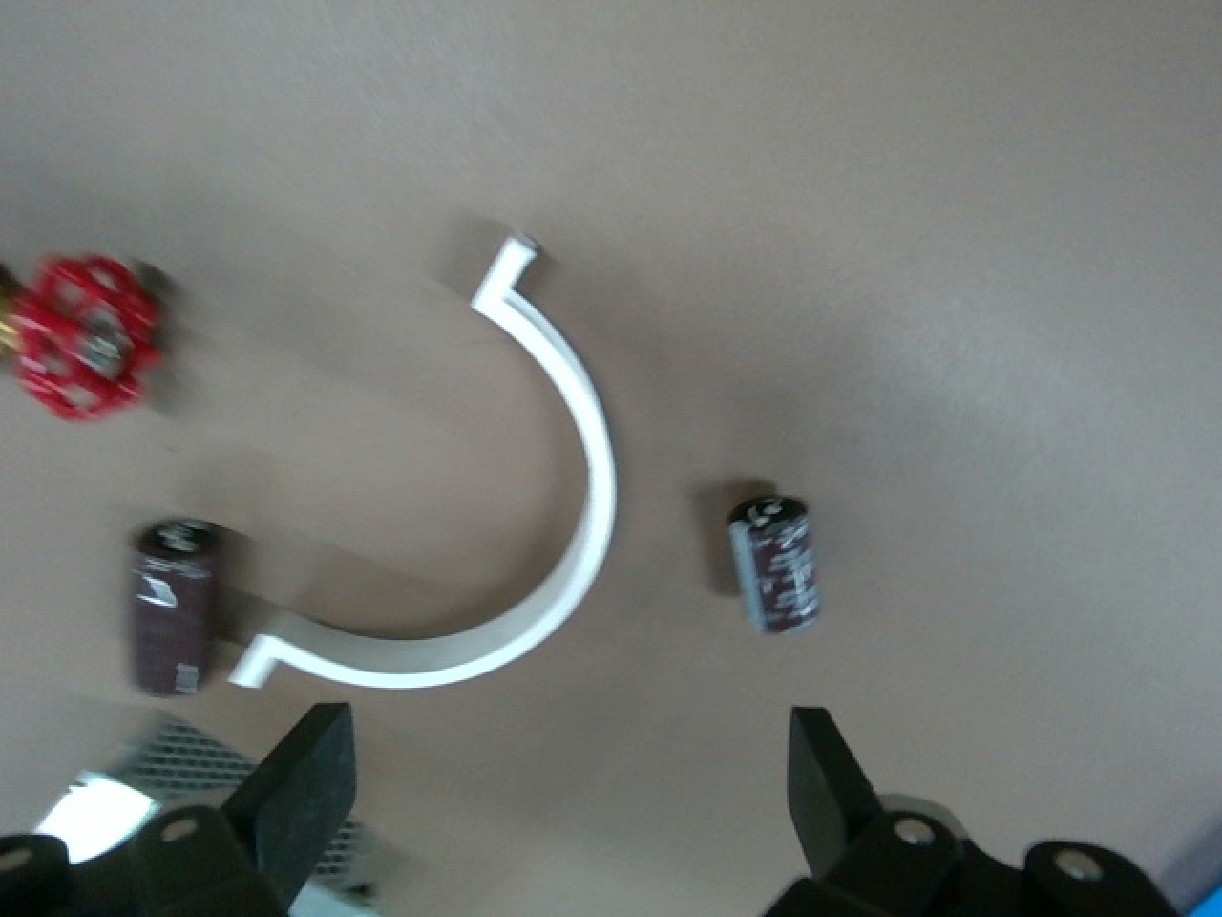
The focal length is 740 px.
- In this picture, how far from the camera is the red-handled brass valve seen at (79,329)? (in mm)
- It's 214 mm away.
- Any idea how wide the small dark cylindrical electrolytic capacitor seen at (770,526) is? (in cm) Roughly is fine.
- Maybe 3 cm.
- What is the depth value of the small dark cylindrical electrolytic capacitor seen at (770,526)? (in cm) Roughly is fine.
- Approximately 27 cm.
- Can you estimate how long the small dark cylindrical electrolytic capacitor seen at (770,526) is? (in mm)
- It's about 52 mm long.
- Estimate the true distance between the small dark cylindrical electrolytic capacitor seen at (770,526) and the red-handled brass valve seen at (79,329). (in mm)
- About 230 mm.
